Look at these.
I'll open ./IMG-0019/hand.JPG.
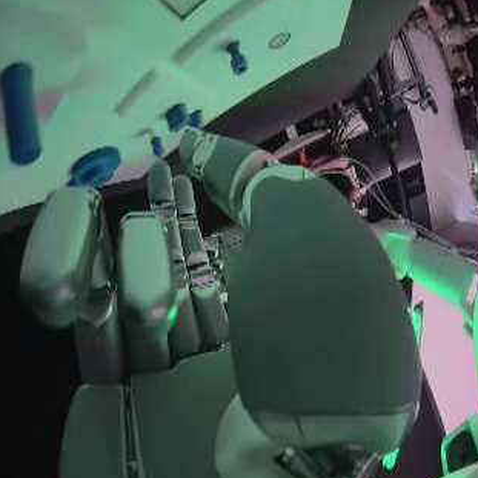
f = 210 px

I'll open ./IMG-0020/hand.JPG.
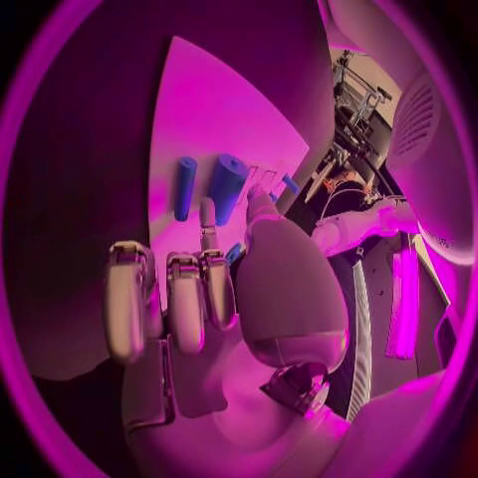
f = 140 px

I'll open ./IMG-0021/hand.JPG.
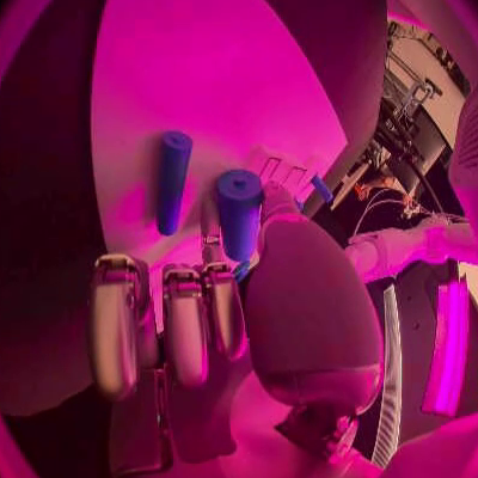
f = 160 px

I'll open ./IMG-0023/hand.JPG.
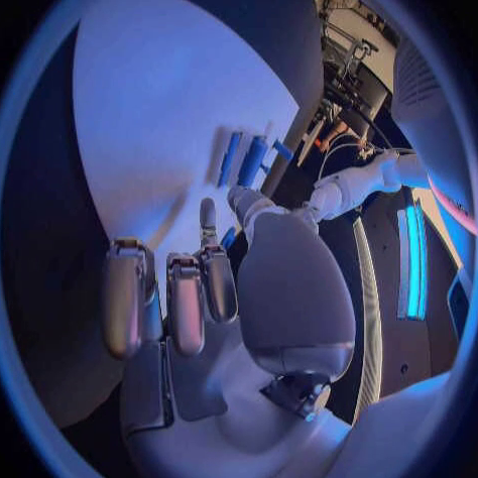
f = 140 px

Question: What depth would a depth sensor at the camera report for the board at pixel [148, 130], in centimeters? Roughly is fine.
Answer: 6

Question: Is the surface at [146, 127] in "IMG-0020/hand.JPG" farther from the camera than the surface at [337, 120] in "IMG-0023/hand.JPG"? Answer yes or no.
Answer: no

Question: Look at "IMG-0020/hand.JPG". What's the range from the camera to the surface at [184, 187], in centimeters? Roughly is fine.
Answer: 11

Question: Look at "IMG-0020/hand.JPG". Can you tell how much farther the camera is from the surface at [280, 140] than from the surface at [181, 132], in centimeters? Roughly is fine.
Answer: 10

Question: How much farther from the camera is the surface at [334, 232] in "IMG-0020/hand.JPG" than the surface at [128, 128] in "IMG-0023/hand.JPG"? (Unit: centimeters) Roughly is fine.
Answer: 35

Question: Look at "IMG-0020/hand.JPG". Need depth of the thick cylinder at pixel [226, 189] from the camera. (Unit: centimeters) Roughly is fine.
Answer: 13

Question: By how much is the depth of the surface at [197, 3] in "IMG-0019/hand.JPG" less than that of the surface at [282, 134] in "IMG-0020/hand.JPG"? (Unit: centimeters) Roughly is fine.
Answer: 10

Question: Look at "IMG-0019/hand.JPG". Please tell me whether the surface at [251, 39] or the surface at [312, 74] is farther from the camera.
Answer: surface at [312, 74]

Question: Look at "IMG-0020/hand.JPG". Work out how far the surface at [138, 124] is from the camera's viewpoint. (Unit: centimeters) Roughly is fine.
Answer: 6

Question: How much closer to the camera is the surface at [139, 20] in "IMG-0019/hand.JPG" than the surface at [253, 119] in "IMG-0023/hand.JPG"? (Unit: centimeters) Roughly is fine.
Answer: 6

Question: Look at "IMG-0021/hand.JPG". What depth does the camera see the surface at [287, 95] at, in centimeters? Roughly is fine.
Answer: 10

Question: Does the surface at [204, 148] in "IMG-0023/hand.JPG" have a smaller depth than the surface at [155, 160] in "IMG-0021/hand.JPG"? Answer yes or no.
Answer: no

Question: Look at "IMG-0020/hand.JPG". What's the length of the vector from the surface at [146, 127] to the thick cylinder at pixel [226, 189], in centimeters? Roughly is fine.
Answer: 8

